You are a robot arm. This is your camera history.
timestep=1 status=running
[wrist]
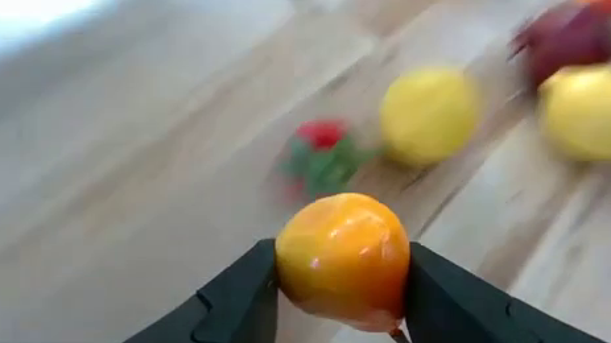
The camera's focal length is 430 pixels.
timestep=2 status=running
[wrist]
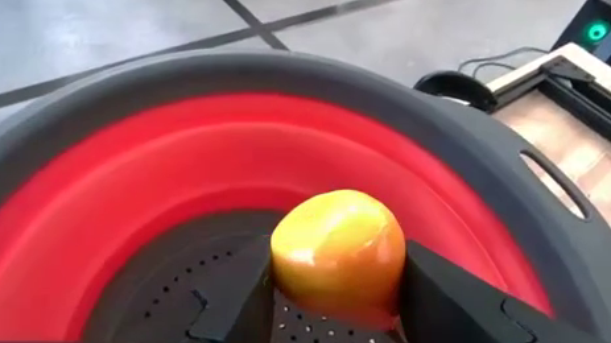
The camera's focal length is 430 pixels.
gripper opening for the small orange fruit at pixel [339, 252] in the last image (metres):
0.029
